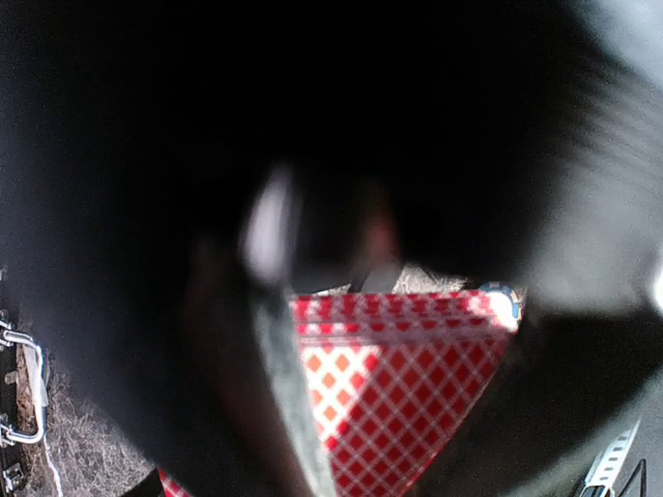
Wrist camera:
sensor-to-point x=119, y=483 distance: 21.5 cm
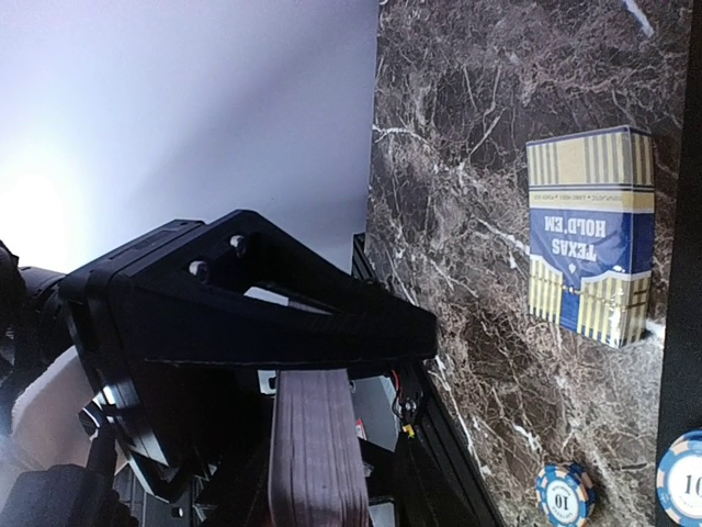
sensor-to-point x=590, y=88 distance: 13.9 cm
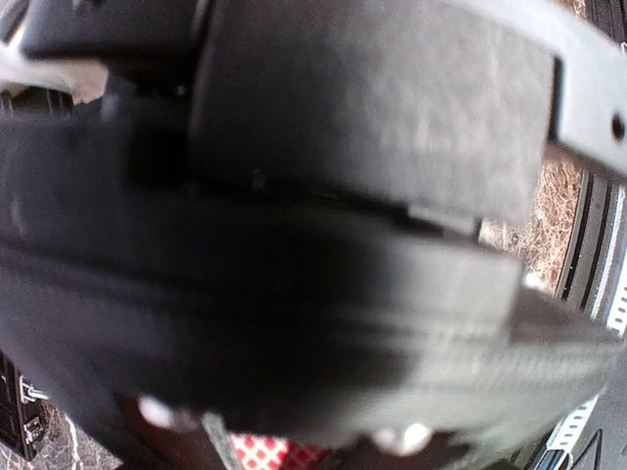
sensor-to-point x=575, y=239 distance: 23.1 cm
